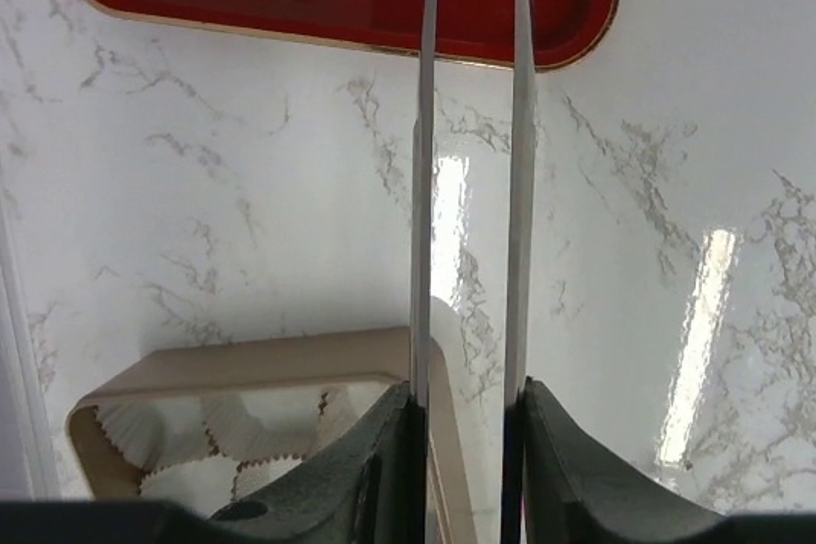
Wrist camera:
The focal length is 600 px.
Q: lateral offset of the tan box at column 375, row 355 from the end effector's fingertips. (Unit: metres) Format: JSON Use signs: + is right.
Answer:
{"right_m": -0.045}
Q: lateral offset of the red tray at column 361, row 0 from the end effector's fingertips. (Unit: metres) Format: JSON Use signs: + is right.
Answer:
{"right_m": -0.047}
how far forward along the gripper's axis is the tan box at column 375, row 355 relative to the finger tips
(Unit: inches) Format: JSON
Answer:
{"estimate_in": 3.4}
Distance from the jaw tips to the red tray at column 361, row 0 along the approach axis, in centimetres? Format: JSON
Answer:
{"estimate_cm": 19.2}
